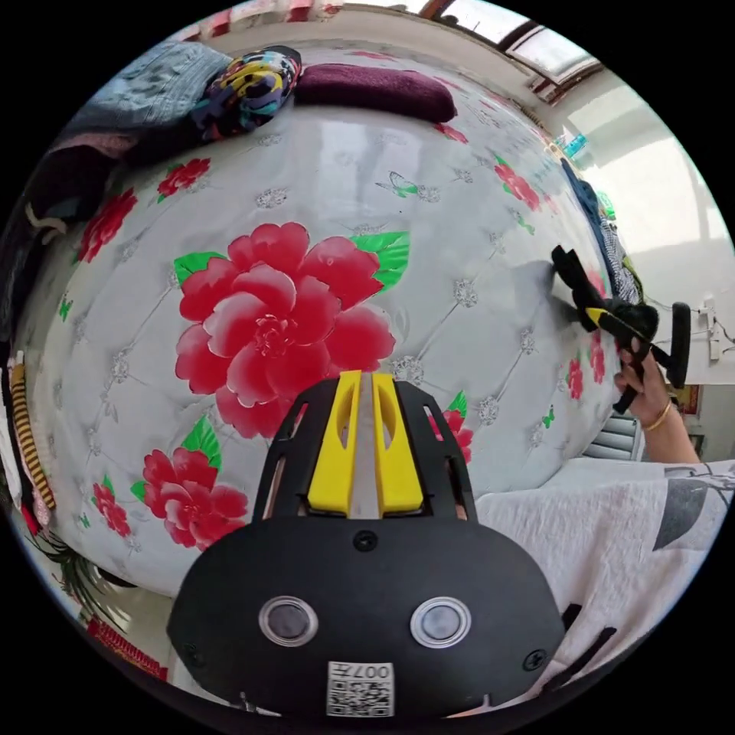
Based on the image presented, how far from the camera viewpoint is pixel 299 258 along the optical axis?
0.191m

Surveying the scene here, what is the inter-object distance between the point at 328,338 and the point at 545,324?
0.345 meters

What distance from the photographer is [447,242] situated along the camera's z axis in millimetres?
235

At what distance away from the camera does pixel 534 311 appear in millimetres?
274

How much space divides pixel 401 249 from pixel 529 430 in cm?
30.8

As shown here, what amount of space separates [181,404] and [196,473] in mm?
71

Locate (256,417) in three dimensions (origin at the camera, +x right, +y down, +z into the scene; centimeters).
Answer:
(-10.3, 4.0, 17.7)

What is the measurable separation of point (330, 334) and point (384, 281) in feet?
0.261

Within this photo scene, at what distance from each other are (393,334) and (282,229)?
0.163 metres

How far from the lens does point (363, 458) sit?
0.658ft

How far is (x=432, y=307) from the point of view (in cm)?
22.3

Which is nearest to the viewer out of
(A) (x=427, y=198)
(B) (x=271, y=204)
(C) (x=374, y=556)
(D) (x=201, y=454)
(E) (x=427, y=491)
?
(C) (x=374, y=556)

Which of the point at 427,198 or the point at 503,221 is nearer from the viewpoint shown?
the point at 427,198

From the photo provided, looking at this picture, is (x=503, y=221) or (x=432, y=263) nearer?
(x=432, y=263)

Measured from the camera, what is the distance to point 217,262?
0.171 meters

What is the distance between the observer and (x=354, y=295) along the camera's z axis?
0.664 ft

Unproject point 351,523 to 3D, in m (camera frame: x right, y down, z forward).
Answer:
(-0.005, 0.041, 0.050)

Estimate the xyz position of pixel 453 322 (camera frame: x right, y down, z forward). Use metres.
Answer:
(0.095, -0.057, 0.230)

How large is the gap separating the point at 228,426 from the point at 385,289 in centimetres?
20.3

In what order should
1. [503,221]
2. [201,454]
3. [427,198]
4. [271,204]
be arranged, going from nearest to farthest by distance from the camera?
[201,454], [271,204], [427,198], [503,221]

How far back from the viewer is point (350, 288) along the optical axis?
7.94 inches

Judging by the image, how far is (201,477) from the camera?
161 millimetres

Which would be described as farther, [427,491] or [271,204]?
[271,204]
